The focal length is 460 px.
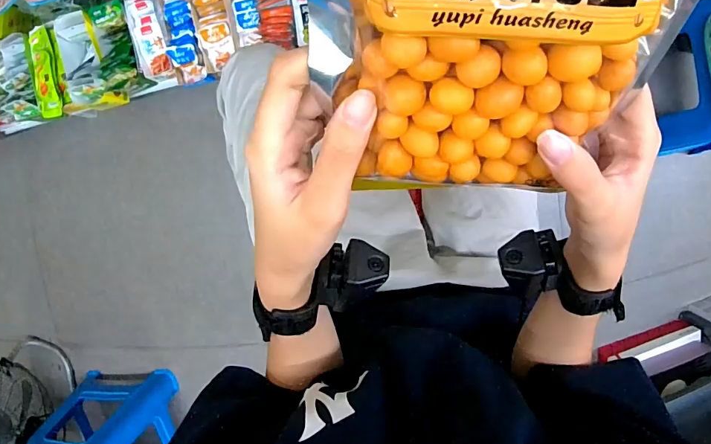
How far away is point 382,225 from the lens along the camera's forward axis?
1.836 ft

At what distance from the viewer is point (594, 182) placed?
0.606 ft

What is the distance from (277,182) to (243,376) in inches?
10.07

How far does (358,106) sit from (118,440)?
121.5 centimetres

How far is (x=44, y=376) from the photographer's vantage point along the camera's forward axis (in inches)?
52.73

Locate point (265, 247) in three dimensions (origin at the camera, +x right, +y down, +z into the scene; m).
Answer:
(-0.050, 0.015, 0.249)

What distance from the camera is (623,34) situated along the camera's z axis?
0.134m

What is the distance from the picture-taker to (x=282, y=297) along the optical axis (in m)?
0.275

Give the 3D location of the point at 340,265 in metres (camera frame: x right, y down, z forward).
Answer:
(-0.010, 0.030, 0.314)

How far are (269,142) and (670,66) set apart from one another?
120.6cm

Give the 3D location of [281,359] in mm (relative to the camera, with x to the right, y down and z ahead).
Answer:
(-64, 118, 379)

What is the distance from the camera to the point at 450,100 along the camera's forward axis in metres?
0.171

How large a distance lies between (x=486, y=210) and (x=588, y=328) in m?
0.233

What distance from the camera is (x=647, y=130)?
18.9 centimetres

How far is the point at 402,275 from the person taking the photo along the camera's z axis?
19.56 inches

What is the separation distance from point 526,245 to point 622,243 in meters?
0.074

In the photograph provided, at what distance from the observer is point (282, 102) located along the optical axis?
186mm
